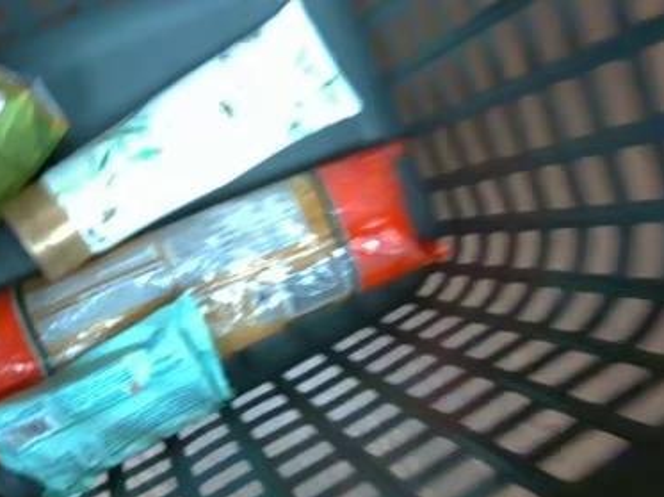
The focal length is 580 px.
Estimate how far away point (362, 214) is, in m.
0.342
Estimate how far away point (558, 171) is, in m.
0.272
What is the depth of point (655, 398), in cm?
20.2
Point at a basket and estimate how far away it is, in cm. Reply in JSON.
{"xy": [632, 212], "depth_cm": 24.5}
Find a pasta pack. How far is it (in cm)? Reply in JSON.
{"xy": [205, 268], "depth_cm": 32.5}
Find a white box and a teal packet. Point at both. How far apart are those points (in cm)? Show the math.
White box: pixel (196, 107), depth ≈ 31.5 cm
Teal packet: pixel (100, 401), depth ≈ 30.1 cm
Difference across the image ≈ 16.5 cm
Depth difference = 31.5 - 30.1 = 1.4 cm
Straight-line distance = sqrt(difference across the image^2 + depth difference^2) = sqrt(16.5^2 + 1.4^2) = 16.6 cm
